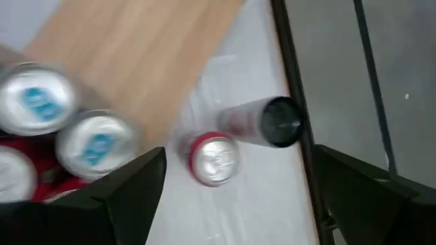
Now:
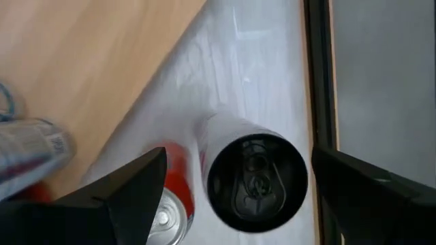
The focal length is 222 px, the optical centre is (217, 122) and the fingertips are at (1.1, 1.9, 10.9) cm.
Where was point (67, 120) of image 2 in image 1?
[140, 116]
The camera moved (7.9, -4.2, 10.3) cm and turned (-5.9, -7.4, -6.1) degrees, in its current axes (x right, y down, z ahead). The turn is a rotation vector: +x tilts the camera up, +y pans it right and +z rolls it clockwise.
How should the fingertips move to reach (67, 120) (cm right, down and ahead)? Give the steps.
In image 1: (140, 116)
Lens distortion: small
With the camera's turn undone = (140, 116) rotated by (5.9, 7.4, 6.1) degrees = (173, 87)
Disparity in x = 173 − 67 = 106 px
Pixels from centre = 173 − 217 = -44 px
Depth = (focal length × move right − pixels from centre × move ahead) ÷ disparity = (222 × 7.9 − (-44) × 10.3) ÷ 106 = (1753.8 − (-453.2)) ÷ 106 = 2207 ÷ 106 = 20.8 cm
Right of the camera ≈ -14.2 cm
Down from the camera ≈ -0.1 cm
Offset = (right, down, depth) − fingertips = (-14.2, -0.1, 20.8) − (1.1, 1.9, 10.9) = (-15.3, -2.0, 9.9) cm
Between the fingers? no
